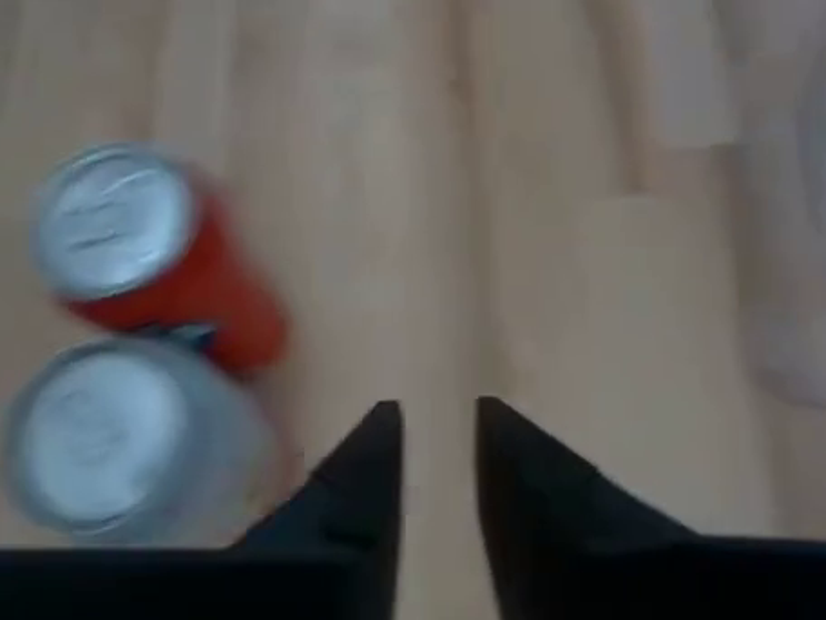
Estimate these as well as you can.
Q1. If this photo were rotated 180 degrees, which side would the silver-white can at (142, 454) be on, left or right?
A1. right

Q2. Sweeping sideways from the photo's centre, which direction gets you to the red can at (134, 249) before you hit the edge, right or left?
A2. left

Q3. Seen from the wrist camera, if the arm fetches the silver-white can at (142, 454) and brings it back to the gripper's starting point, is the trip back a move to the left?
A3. no

